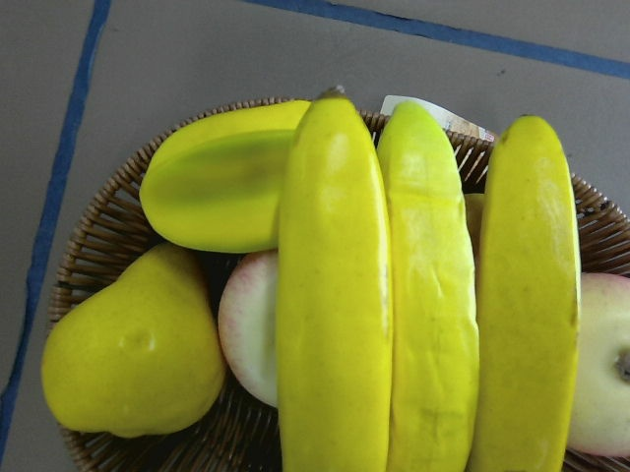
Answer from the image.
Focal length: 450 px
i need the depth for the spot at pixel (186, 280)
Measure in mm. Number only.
205
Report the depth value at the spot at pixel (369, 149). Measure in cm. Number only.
15.4
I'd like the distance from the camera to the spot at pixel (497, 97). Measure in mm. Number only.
274
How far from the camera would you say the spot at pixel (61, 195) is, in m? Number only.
0.261
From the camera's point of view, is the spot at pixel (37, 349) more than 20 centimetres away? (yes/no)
Yes.
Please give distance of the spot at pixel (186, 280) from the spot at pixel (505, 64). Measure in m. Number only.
0.224
